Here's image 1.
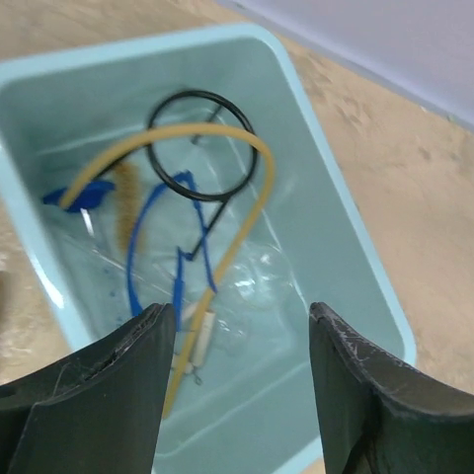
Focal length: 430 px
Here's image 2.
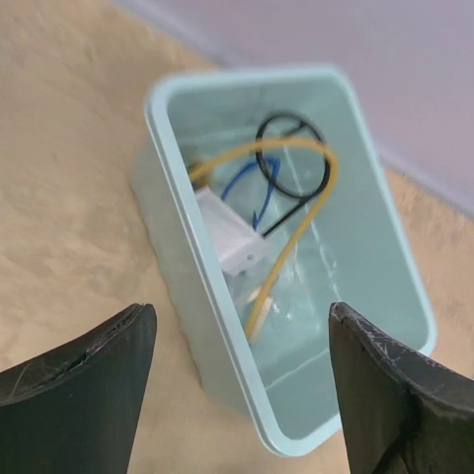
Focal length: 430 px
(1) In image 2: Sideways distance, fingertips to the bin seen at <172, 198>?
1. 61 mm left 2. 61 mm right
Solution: 1.
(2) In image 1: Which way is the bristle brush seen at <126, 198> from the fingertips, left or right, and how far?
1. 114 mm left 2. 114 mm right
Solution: 1.
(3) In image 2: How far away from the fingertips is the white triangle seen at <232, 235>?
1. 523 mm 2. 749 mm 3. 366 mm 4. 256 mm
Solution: 4.
